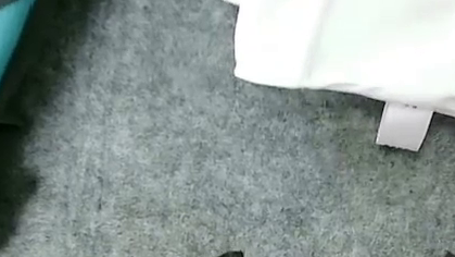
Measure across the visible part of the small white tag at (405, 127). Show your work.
Real span ~ 1.4 cm
Endpoints: (381, 122), (425, 132)
Span in pixels = sqrt((425 - 381)**2 + (132 - 122)**2) = 45 px
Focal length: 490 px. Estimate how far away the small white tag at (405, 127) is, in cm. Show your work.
Depth = focal length * real span / span in pixels = 490 * 1.4 / 45 = 15.2 cm
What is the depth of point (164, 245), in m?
0.18
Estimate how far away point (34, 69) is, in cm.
16.3
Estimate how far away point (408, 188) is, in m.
0.17
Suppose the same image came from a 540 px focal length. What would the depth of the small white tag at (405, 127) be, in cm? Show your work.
Depth = focal length * real span / span in pixels = 540 * 1.4 / 45 = 16.8 cm
